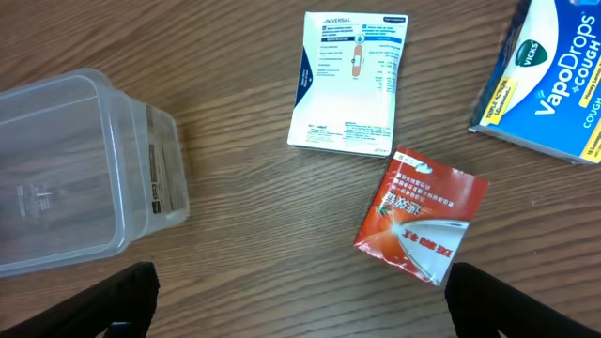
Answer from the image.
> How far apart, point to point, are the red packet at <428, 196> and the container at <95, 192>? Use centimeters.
~33.2 centimeters.
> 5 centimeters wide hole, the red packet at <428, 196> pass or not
No.
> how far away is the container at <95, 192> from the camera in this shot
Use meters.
~0.326 meters.
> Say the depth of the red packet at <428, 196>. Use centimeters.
~22.8 centimeters.
